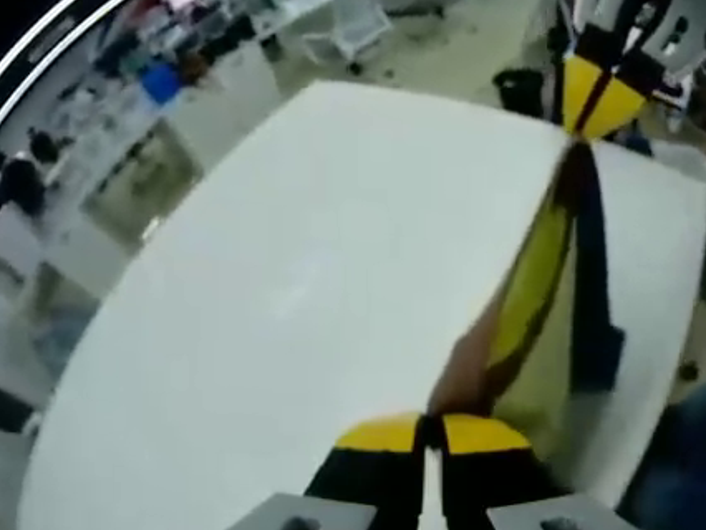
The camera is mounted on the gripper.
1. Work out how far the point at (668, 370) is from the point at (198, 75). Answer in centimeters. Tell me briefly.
The point at (668, 370) and the point at (198, 75) sit about 255.7 cm from each other.
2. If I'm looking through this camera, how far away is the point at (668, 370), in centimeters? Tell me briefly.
The depth of the point at (668, 370) is 31.2 cm.
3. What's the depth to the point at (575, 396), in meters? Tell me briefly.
Looking through the camera, the point at (575, 396) is about 0.359 m away.
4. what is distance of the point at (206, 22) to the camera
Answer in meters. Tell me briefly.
The distance between the lens and the point at (206, 22) is 3.313 m.
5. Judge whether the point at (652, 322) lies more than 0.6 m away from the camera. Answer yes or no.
No.
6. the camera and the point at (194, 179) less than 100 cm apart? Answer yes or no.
No.
